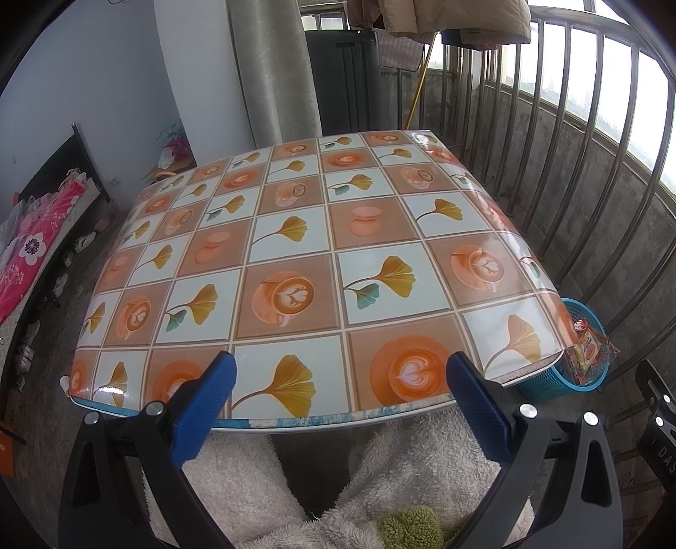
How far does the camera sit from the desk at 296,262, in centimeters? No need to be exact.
27 cm
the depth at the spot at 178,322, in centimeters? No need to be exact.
23 cm
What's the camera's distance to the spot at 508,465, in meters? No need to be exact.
0.04 m
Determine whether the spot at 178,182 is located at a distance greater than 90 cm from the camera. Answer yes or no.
no
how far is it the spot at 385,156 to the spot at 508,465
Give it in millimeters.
474 mm
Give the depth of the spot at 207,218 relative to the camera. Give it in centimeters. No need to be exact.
36 cm
